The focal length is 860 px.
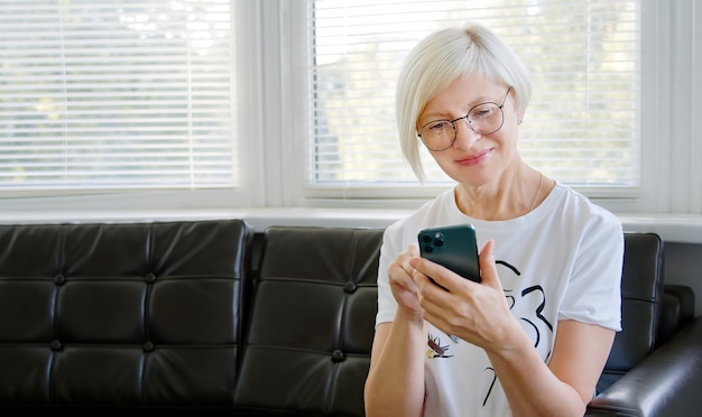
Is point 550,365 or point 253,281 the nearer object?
point 550,365

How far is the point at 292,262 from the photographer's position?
2.29 metres

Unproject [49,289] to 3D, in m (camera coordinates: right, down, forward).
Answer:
(-0.84, 0.23, 2.41)

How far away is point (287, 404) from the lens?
2.12 metres

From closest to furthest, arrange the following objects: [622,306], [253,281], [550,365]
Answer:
[550,365], [622,306], [253,281]

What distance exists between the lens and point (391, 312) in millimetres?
1767

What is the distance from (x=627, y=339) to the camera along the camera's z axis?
1909mm

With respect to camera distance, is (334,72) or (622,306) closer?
(622,306)

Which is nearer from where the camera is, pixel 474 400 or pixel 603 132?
pixel 474 400

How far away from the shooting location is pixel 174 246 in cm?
238

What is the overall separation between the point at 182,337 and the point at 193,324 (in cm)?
5

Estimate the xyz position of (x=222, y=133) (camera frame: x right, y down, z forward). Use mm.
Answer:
(-427, -248, 2863)

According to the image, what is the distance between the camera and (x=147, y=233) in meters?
2.41

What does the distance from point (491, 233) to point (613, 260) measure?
24 centimetres

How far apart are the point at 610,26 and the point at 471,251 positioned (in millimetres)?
1356

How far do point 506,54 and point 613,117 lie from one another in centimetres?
95

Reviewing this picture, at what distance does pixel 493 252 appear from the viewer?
167cm

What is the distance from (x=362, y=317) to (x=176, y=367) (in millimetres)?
518

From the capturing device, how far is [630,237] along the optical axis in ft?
6.51

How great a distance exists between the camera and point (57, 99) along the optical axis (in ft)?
9.62

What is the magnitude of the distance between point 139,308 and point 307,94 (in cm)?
88

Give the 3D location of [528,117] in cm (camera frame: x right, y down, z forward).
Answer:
(52, -27, 254)

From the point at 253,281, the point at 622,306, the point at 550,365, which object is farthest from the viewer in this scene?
the point at 253,281
